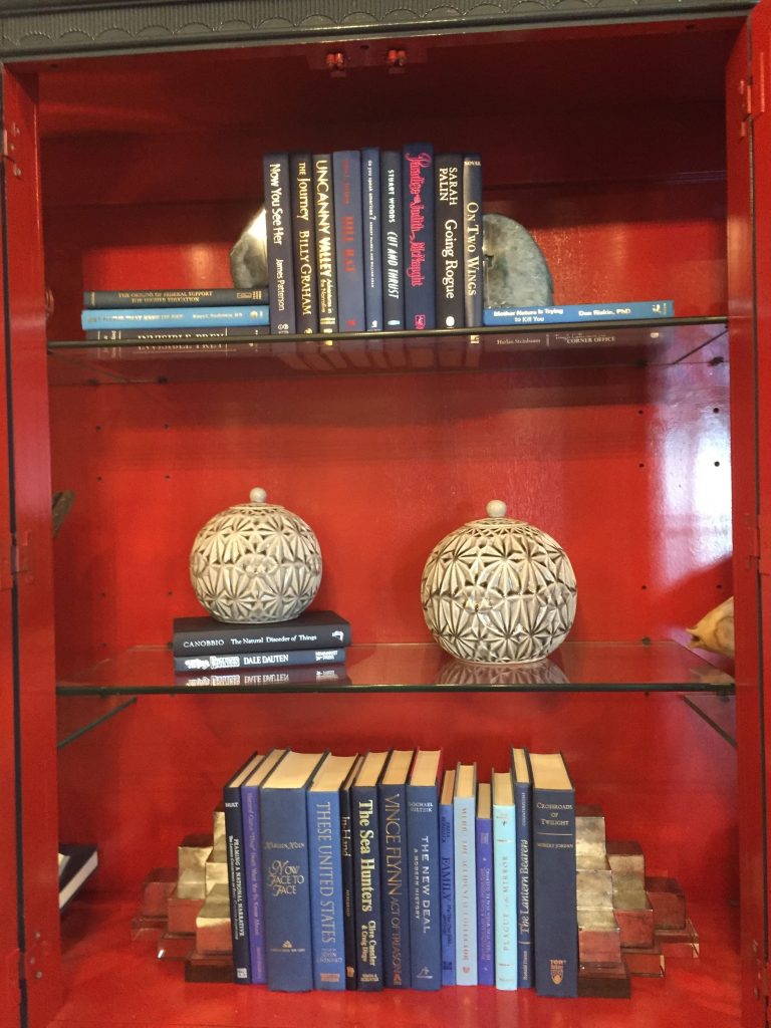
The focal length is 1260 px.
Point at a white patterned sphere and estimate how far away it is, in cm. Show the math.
Location: (499, 590)
Edges: (427, 565), (572, 616)
Apparent size = √((572 - 427)² + (616 - 565)²) = 154 px
Real size ≈ 17.9 cm
Distance = focal length · real size / apparent size = 1260 · 17.9 / 154 = 146.5 cm
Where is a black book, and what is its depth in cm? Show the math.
Location: (304, 242)
Edges: (300, 154), (306, 332)
Apparent size = √((306 - 300)² + (332 - 154)²) = 178 px
Real size ≈ 20.6 cm
Distance = focal length · real size / apparent size = 1260 · 20.6 / 178 = 145.8 cm
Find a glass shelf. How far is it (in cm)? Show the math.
Location: (393, 352)
Edges: (53, 362), (722, 342)
Apparent size = √((722 - 53)² + (362 - 342)²) = 669 px
Real size ≈ 81.0 cm
Distance = focal length · real size / apparent size = 1260 · 81.0 / 669 = 152.6 cm
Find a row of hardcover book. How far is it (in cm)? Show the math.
Location: (402, 871)
Edges: (229, 862), (574, 881)
Apparent size = √((574 - 229)² + (881 - 862)²) = 346 px
Real size ≈ 39.9 cm
Distance = focal length · real size / apparent size = 1260 · 39.9 / 346 = 145.3 cm
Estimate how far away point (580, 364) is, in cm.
161.4
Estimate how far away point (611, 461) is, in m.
1.628
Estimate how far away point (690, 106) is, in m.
1.580
